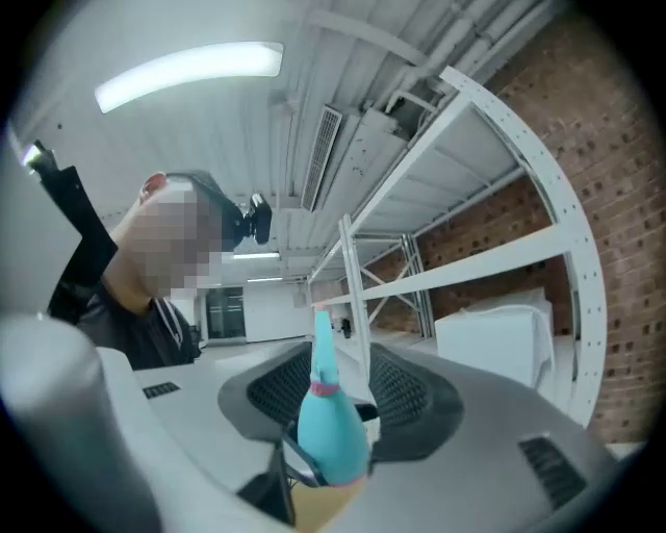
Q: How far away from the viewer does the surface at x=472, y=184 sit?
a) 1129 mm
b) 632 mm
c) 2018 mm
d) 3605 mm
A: b
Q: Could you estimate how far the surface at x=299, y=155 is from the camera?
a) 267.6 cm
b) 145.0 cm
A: b
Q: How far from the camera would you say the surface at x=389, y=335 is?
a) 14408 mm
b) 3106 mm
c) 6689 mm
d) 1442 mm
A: d
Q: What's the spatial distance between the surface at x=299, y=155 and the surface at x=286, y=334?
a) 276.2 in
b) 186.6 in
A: a
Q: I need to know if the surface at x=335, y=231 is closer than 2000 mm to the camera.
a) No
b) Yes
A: a
